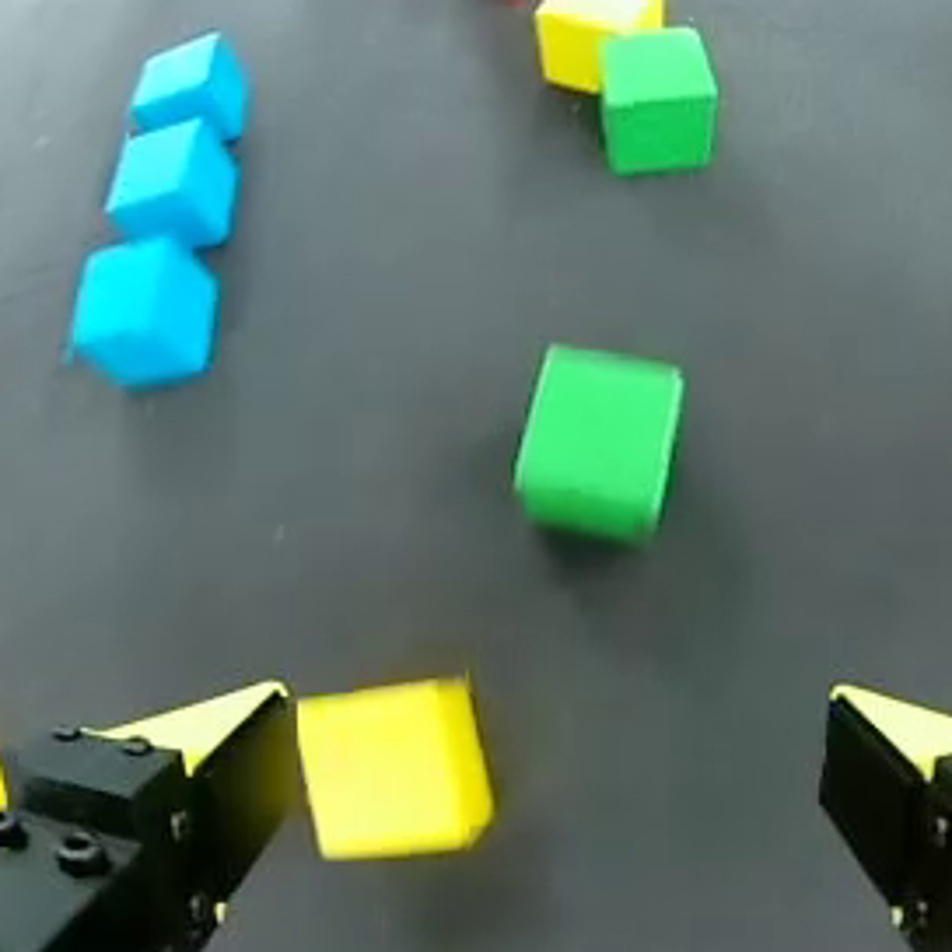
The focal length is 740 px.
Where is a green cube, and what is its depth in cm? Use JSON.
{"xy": [603, 411], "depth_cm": 15.0}
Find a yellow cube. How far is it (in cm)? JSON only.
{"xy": [393, 754], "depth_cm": 12.9}
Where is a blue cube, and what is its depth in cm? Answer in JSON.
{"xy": [145, 316], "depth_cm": 17.0}
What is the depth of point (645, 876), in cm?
14.1
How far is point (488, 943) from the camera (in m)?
0.138
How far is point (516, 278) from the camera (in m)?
0.197
